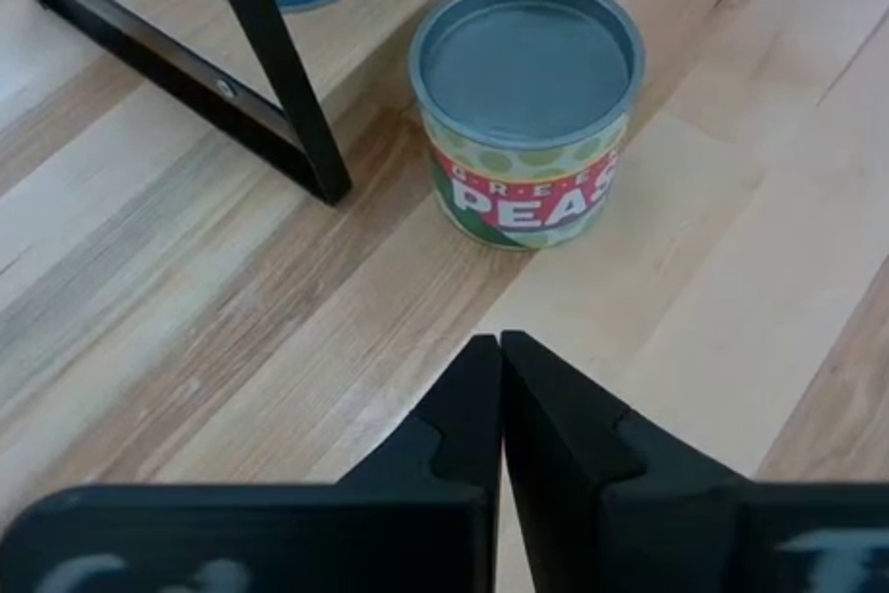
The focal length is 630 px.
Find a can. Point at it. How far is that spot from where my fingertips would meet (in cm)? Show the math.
Where the fingertips would meet: at (496, 362), depth ≈ 11.0 cm
Can: at (529, 57), depth ≈ 18.0 cm
Forward = object depth - fingertip depth = 18.0 - 11.0 = 7.0 cm
Right of the fingertips ≈ 1.6 cm
Down from the fingertips ≈ -7.5 cm
Total distance = √(forward² + right² + down²) = √(7.0² + 1.6² + (-7.5)²) = 10.4 cm
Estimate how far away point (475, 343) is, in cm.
10.1
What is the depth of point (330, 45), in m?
0.197
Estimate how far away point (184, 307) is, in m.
0.211
